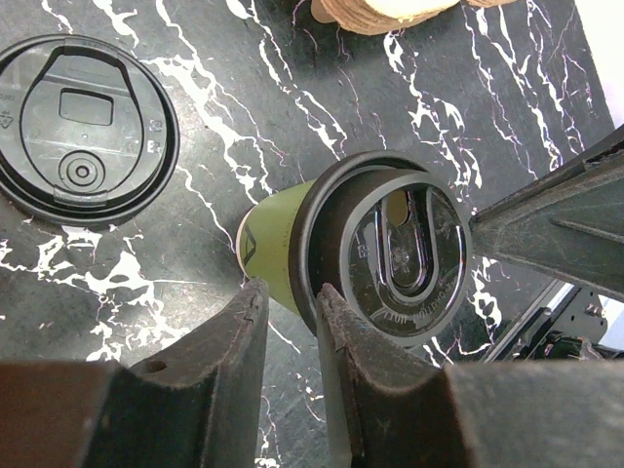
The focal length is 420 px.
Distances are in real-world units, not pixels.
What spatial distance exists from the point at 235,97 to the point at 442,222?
152 millimetres

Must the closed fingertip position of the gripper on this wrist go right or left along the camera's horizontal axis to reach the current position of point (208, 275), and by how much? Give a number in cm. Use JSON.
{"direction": "left", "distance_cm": 5.4}

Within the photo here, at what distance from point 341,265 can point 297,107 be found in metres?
0.160

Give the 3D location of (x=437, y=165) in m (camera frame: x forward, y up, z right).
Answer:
(0.342, 0.055, 0.100)

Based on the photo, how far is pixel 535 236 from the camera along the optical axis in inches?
7.12

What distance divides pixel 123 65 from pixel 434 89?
9.45 inches

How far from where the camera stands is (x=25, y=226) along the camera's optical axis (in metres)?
0.203

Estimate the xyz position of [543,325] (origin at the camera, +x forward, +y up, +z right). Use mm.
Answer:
(417, -89, 227)

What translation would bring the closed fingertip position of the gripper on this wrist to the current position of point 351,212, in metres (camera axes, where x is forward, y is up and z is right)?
(0.004, 0.027, 0.022)

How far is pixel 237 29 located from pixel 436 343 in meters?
0.276

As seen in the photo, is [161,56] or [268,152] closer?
[161,56]

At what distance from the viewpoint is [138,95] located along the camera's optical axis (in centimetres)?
19.2

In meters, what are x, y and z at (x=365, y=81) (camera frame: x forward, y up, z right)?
(0.305, 0.110, 0.038)

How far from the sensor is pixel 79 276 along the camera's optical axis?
21.6 cm

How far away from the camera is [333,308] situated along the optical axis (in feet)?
0.369

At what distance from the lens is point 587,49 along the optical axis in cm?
44.4

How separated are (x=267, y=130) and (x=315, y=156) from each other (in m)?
0.038

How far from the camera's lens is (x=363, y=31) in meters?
0.251

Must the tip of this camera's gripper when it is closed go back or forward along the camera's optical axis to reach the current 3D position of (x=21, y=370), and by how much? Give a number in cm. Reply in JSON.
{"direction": "back", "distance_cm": 11.7}

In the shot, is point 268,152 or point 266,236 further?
point 268,152

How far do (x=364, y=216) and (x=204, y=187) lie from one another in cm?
12.4

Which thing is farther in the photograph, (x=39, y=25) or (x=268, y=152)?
(x=268, y=152)

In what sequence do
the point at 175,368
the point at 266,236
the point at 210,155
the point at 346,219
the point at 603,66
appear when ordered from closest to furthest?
the point at 175,368
the point at 346,219
the point at 266,236
the point at 210,155
the point at 603,66

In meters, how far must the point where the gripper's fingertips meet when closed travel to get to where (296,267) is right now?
0.010

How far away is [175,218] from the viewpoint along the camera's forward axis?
9.46 inches

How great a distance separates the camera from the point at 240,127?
25.9 cm

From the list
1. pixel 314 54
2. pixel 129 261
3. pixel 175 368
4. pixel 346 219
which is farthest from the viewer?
pixel 314 54
